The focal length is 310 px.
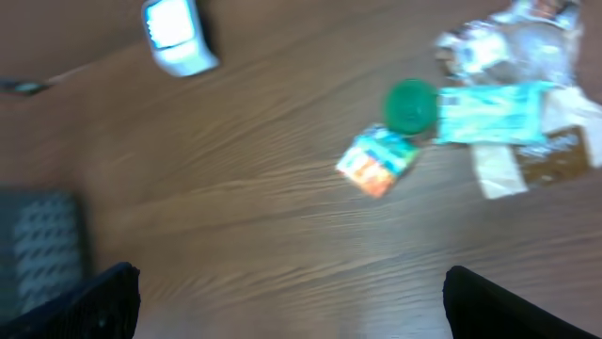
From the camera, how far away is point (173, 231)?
2.014ft

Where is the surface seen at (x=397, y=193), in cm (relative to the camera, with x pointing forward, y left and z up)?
(44.7, -14.5, -3.7)

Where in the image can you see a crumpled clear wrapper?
(513,42)

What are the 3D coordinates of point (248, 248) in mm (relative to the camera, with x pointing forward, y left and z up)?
(541, 88, -142)

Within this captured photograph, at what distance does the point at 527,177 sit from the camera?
0.37 meters

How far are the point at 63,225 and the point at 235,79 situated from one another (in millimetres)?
494

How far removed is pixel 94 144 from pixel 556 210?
89.5 cm

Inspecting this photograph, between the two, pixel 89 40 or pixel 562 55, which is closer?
pixel 562 55

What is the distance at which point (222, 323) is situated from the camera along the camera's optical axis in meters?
0.55

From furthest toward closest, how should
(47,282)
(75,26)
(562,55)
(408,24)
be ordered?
(75,26), (47,282), (408,24), (562,55)

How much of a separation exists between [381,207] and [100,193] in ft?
2.11

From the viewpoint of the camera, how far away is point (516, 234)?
384 millimetres

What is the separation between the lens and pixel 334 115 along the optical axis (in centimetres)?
49.5

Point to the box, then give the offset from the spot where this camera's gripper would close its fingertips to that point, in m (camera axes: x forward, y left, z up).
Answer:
[377, 162], offset (0.335, -0.112, 0.043)

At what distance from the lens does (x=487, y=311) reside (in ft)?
0.24

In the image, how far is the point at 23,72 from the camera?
0.82 m

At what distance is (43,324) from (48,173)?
965mm

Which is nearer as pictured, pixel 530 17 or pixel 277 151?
pixel 530 17

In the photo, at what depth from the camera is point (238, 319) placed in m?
0.54
